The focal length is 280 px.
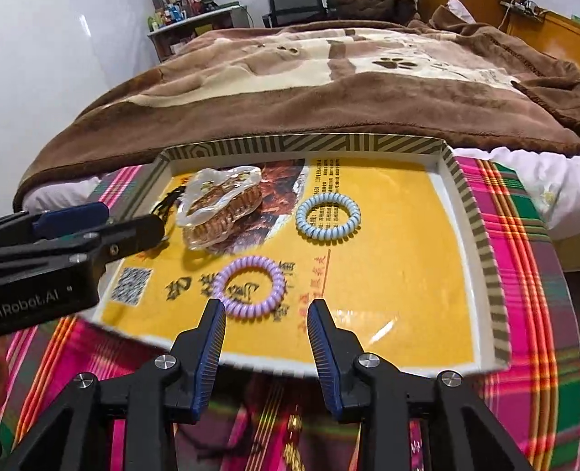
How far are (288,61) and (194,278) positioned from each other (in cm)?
73.9

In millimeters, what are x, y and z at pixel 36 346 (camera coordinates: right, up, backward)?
(-260, -117, -185)

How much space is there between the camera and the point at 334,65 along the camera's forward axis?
685mm

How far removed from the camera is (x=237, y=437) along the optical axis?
0.139m

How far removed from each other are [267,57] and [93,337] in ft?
2.711

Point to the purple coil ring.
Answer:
[249, 286]

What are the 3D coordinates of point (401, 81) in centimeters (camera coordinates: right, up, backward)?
(28.0, 37.3, -57.2)

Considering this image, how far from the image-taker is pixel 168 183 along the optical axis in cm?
32.3

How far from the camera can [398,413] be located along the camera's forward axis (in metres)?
0.057

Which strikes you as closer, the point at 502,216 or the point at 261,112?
the point at 502,216

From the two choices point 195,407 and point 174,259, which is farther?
point 174,259

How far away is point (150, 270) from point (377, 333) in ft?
0.645

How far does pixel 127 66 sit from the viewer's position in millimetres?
1486

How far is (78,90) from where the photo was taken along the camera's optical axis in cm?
111.7

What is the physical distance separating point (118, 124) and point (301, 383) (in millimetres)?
668

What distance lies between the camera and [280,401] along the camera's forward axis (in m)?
0.154

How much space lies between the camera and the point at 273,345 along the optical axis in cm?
17.7

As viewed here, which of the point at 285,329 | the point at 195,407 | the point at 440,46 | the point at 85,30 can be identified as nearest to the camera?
the point at 195,407
